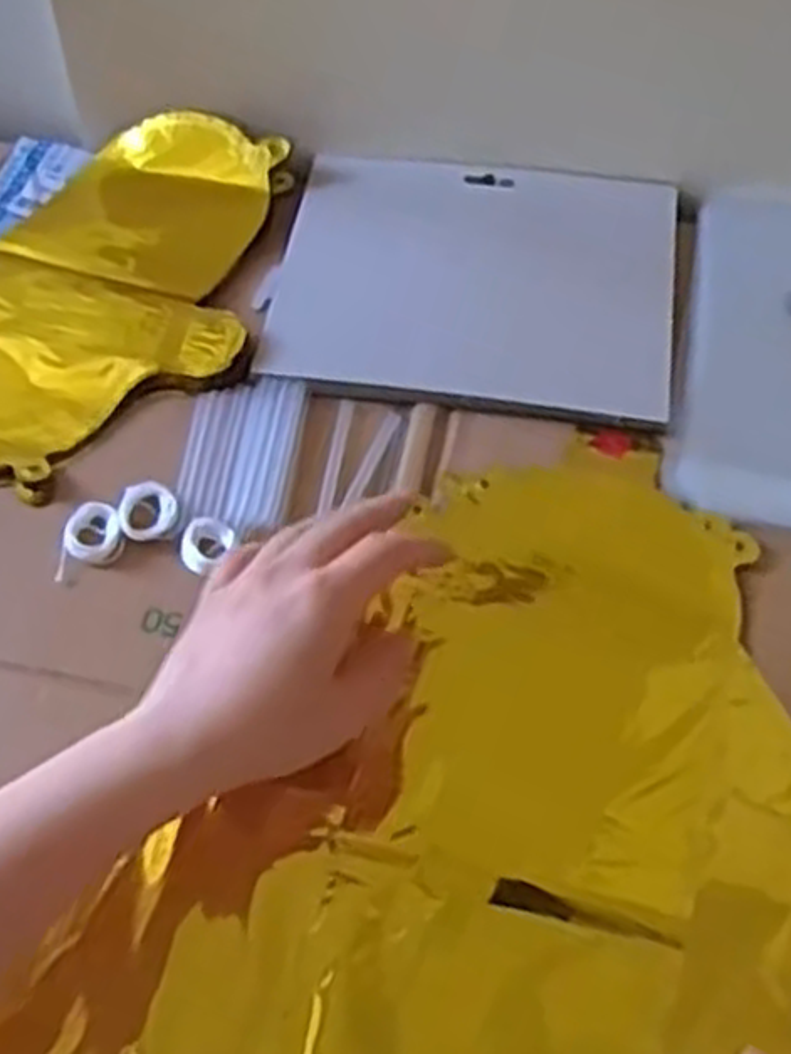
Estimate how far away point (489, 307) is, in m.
0.606
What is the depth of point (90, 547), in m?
0.529
